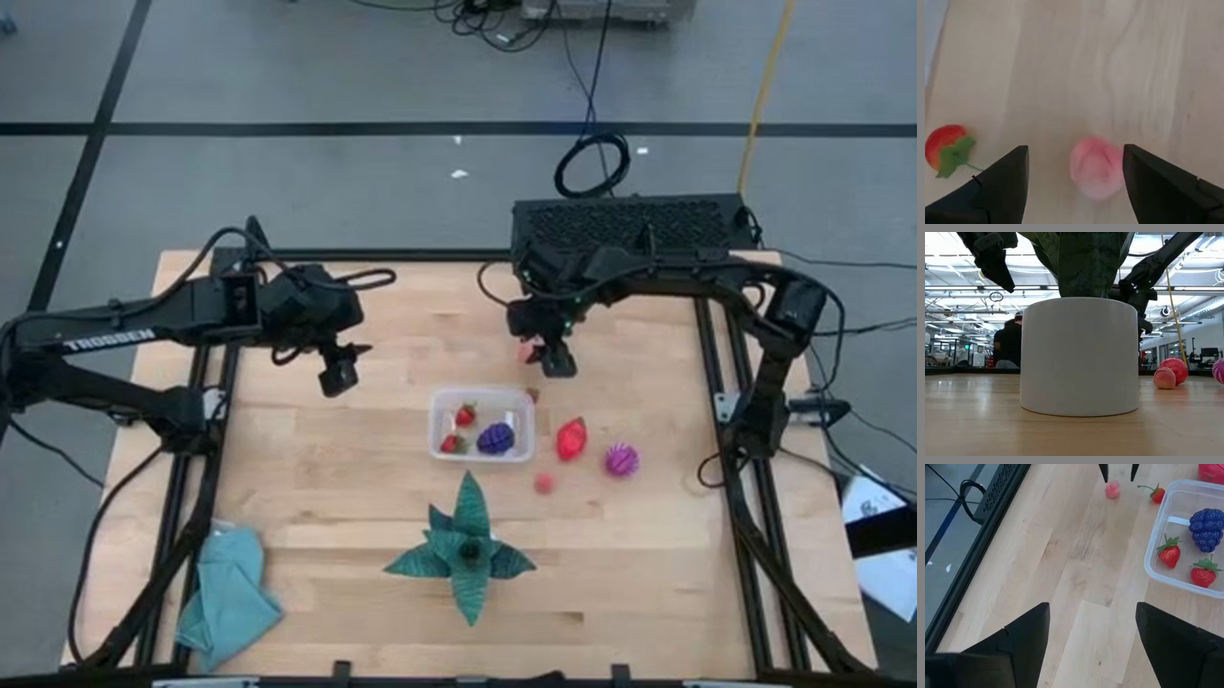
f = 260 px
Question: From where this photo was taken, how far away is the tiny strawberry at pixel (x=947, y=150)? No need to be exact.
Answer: 133 mm

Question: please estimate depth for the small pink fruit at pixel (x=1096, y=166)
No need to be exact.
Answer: 127 mm

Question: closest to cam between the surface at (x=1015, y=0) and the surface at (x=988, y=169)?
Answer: the surface at (x=988, y=169)

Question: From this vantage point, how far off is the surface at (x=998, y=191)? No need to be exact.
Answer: 65 mm

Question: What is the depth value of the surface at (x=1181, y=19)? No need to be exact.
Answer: 157 mm

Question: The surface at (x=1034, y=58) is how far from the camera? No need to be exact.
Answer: 155 mm

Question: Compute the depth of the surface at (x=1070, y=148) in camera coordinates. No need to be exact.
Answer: 151 mm

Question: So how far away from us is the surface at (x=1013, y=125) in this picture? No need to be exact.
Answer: 151 mm

